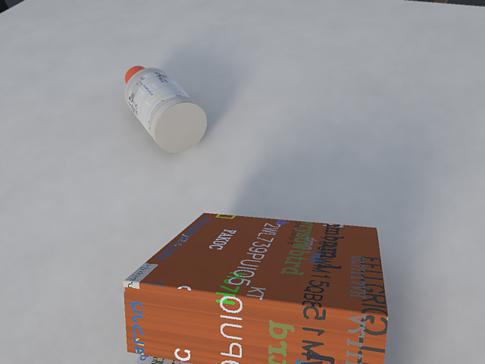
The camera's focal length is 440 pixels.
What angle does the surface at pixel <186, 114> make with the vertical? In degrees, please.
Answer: 0
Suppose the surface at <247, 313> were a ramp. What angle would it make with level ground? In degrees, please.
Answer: 58
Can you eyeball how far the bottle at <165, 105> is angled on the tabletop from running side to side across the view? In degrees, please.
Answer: 59
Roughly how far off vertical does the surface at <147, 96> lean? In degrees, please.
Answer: 60
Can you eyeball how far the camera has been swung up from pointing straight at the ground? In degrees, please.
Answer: 46
